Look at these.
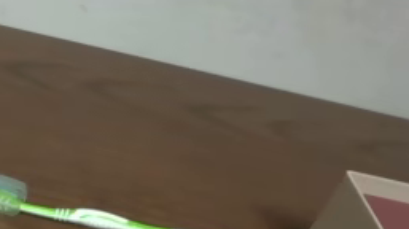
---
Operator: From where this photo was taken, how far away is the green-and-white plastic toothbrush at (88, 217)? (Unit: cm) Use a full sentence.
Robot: As far as I can tell, the green-and-white plastic toothbrush at (88, 217) is 34.6 centimeters from the camera.
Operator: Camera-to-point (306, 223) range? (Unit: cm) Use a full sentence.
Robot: Point (306, 223) appears at a camera distance of 44.9 centimeters.
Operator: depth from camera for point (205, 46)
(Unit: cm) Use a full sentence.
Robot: Seen from the camera, point (205, 46) lies at a depth of 63.0 centimeters.
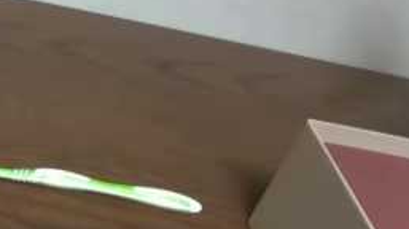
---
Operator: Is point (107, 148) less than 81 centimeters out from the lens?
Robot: Yes
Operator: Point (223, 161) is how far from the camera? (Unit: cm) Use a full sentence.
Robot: The distance from the camera to point (223, 161) is 43.5 centimeters.
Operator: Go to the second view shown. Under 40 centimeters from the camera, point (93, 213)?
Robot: Yes
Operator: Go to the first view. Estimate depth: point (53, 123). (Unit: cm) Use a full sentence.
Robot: As far as I can tell, point (53, 123) is 44.0 centimeters from the camera.
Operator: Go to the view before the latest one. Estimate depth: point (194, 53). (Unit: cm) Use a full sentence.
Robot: The camera sees point (194, 53) at a depth of 63.2 centimeters.
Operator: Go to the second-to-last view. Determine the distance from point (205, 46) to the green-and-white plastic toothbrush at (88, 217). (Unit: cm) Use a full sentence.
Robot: A straight line from point (205, 46) to the green-and-white plastic toothbrush at (88, 217) would be 33.0 centimeters long.
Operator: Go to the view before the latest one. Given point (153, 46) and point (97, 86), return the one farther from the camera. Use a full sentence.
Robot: Of point (153, 46) and point (97, 86), the one sitting further away is point (153, 46).
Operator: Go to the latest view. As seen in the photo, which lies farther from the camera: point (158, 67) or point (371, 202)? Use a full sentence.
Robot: Given point (158, 67) and point (371, 202), the farther one from the lens is point (158, 67).
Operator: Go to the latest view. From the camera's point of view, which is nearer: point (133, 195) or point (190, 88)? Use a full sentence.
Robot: Between point (133, 195) and point (190, 88), the lens is nearest to point (133, 195).
